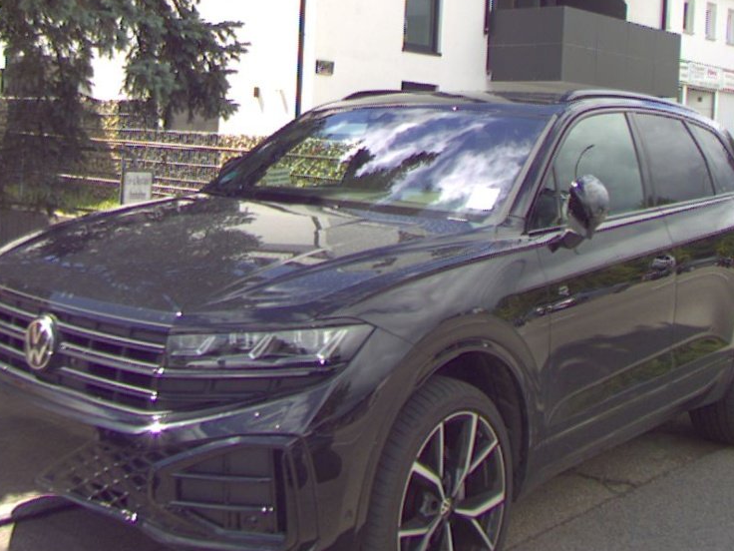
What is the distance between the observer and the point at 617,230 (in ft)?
13.4

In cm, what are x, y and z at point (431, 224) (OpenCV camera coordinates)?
(20, -17, 334)

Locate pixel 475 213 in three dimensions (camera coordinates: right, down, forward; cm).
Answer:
(38, -22, 372)

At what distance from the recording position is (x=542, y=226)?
3.66 metres

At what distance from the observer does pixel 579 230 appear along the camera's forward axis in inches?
151

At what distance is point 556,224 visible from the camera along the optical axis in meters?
3.88

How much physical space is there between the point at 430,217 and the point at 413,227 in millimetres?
120

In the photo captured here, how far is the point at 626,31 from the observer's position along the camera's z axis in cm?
2010

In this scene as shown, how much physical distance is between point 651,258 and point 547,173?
71 centimetres

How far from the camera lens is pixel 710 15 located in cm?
3932

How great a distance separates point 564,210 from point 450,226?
24.8 inches

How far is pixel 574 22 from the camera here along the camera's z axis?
60.7 feet

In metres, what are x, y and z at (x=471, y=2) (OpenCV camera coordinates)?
(1.93, -4.89, 18.68)

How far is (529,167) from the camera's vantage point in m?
3.86

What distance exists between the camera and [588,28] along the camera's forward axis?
1888 cm
